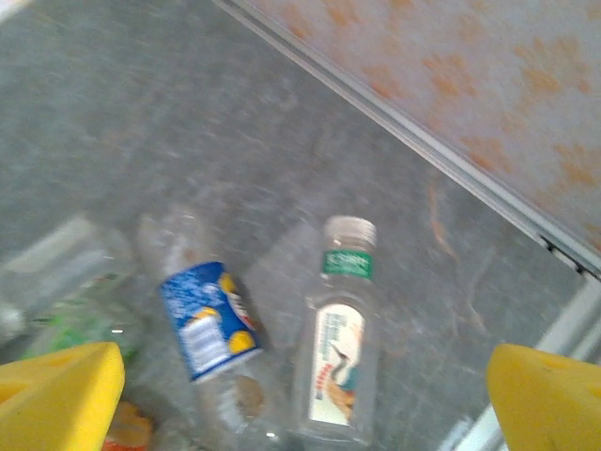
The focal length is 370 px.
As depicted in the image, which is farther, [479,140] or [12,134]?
[12,134]

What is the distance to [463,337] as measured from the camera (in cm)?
30.2

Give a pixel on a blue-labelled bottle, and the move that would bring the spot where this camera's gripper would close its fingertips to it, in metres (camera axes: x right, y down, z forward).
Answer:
[207,324], offset (-0.071, 0.039, 0.173)

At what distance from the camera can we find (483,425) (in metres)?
0.28

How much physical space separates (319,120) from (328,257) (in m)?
0.16

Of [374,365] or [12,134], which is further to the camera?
[12,134]

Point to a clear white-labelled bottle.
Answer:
[340,352]

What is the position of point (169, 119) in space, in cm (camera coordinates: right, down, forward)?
(-14.6, -11.1, 39.7)

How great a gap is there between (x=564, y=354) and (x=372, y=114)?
27.3 cm

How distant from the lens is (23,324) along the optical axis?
29.9cm

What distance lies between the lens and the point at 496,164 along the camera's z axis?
0.38m

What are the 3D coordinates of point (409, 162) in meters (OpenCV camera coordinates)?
(0.103, -0.059, 0.356)

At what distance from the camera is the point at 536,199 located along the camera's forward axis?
0.36m

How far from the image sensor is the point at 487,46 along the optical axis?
0.28 meters

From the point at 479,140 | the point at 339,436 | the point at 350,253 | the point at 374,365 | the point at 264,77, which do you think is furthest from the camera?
the point at 264,77

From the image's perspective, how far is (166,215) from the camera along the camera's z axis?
360mm

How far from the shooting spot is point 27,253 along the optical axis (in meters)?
0.31

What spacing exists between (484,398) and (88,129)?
18.32 inches

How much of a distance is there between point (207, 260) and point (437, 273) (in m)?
0.21
